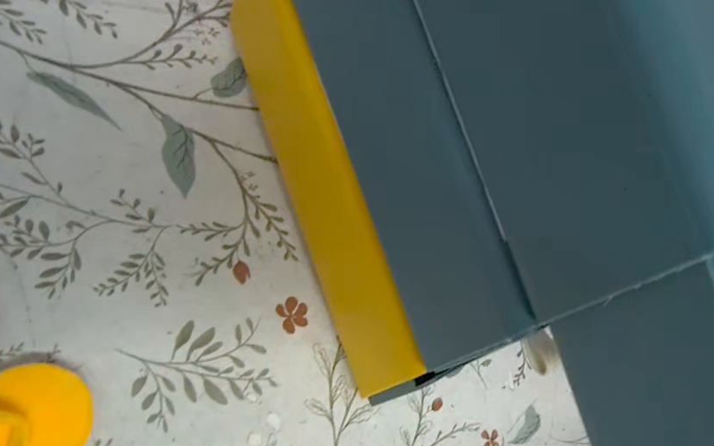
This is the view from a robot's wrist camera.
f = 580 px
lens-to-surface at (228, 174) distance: 0.325m.
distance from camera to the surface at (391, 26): 0.203m.
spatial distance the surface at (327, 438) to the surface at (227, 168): 0.138m.
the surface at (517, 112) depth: 0.158m.
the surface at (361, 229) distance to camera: 0.250m.
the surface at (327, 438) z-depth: 0.285m.
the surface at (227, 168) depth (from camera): 0.325m.
